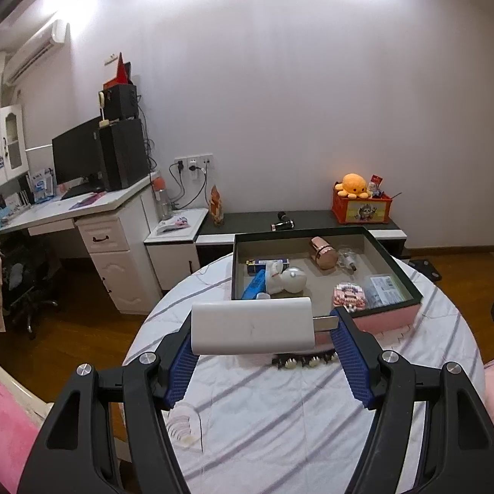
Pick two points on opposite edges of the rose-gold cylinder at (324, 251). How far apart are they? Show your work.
True span ~ 6.5 cm
Edges: (321, 238), (329, 270)
Span in the image = sqrt((329 - 321)**2 + (270 - 238)**2) = 33 px
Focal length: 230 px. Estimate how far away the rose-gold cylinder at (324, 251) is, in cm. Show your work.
Distance from the camera = focal length * true span / span in the image = 230 * 6.5 / 33 = 45.3 cm
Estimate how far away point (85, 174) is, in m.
1.11
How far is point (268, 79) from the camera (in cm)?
104.6
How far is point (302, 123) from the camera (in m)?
1.19
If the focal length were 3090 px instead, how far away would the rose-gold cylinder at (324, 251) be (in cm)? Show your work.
Distance from the camera = focal length * true span / span in the image = 3090 * 6.5 / 33 = 608.6 cm
